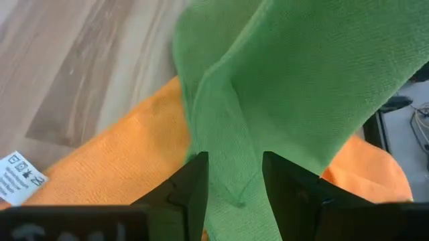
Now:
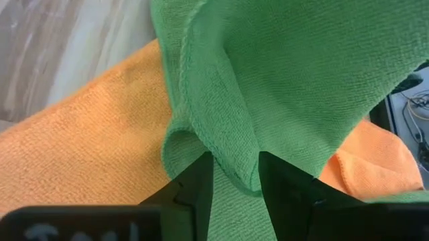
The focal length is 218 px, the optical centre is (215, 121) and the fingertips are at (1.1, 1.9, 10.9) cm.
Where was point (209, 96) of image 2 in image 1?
[216, 125]
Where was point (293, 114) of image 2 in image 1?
[288, 138]
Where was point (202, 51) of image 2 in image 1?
[213, 86]
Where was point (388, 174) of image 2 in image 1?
[377, 188]
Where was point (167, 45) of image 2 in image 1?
[186, 81]
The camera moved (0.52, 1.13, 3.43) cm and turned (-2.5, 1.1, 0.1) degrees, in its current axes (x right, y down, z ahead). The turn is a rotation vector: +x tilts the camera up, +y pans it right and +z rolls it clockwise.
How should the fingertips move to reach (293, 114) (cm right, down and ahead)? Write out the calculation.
In image 1: (288, 138)
Lens distortion: small
Corrected for the turn = (288, 138) rotated by (2.5, -1.1, -0.1) degrees = (283, 128)
Shift in y = 128 - 114 = 14 px
Pixels from centre = 128 - 121 = 7 px
Depth = (focal length * move down - pixels from centre * move ahead) / shift = (218 * 1.13 - 7 * 3.43) / 14 = (246.34 - 24.01) / 14 = 222.33 / 14 = 15.9 cm
Right of the camera = (x - centre x) * depth / focal length = (293 - 215) * 15.9 / 218 = 5.7 cm
Down from the camera = (y - centre y) * depth / focal length = (114 - 121) * 15.9 / 218 = -0.5 cm
From the fingertips = (right, down, depth) - fingertips = (5.7, -0.5, 15.9) - (1.1, 1.9, 10.9) = (4.6, -2.4, 5.0) cm
Between the fingers? no
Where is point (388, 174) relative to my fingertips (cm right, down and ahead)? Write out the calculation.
In image 1: (377, 188)
Lens distortion: small
Corrected for the turn = (377, 188) rotated by (2.5, -1.1, -0.1) degrees = (369, 177)
Shift in x = 369 - 388 = -19 px
Pixels from centre = 369 - 215 = 154 px
Depth = (focal length * move right - pixels from centre * move ahead) / shift = (218 * 0.52 - 154 * 3.43) / (-19) = (113.36 - 528.22) / (-19) = -414.86 / (-19) = 21.8 cm
Right of the camera ≈ 17.5 cm
Down from the camera ≈ 5.4 cm
From the fingertips = (right, down, depth) - fingertips = (17.5, 5.4, 21.8) - (1.1, 1.9, 10.9) = (16.4, 3.5, 10.9) cm
Between the fingers? no
